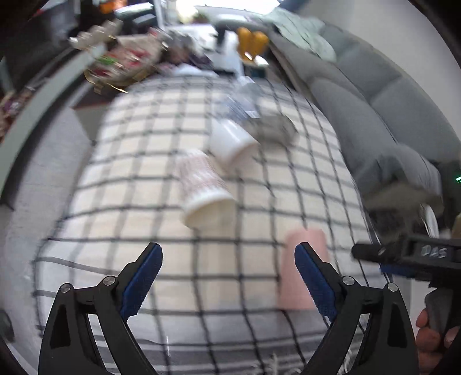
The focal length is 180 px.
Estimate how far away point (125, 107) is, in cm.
32.8
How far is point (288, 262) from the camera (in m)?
0.21
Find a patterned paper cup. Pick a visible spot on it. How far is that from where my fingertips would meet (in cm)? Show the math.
Where the fingertips would meet: pixel (228, 241), depth: about 13.1 cm
Patterned paper cup: pixel (209, 203), depth: about 20.2 cm
Ahead = object depth - fingertip depth = 20.2 - 13.1 = 7.1 cm
Right of the fingertips: about -2.2 cm
Down from the fingertips: about -2.5 cm
Straight-line distance = sqrt(ahead^2 + right^2 + down^2) = sqrt(7.1^2 + (-2.2)^2 + (-2.5)^2) = 7.8 cm
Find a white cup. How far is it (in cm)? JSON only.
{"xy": [231, 145], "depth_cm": 24.7}
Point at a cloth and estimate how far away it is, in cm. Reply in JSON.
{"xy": [209, 315], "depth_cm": 19.4}
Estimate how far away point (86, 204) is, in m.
0.23
